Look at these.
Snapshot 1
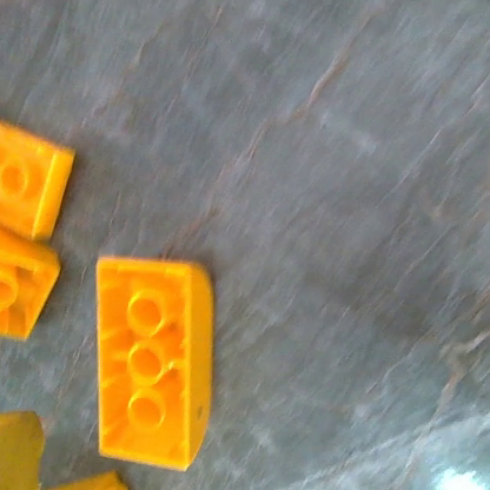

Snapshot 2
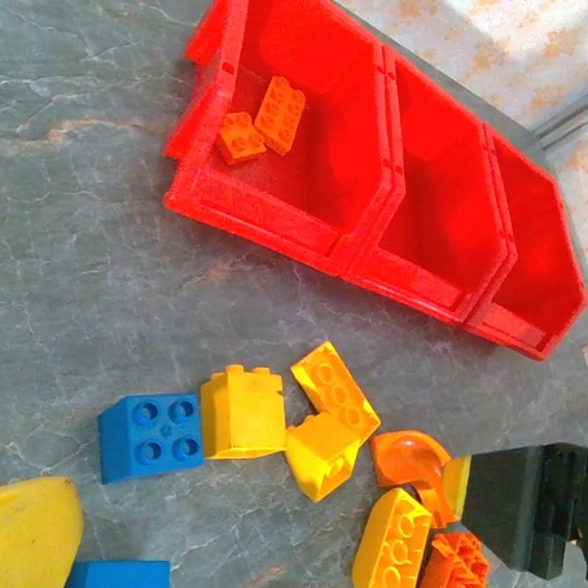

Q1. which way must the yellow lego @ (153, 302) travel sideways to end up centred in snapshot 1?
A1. right

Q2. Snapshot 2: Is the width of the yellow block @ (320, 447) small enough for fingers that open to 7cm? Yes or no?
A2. yes

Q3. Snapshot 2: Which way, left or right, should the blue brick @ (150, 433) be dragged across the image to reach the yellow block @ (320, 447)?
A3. right

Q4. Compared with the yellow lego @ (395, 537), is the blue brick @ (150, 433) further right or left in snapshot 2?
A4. left

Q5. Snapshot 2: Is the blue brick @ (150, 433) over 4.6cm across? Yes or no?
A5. no

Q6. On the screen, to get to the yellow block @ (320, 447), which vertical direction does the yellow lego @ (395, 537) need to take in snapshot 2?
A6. up

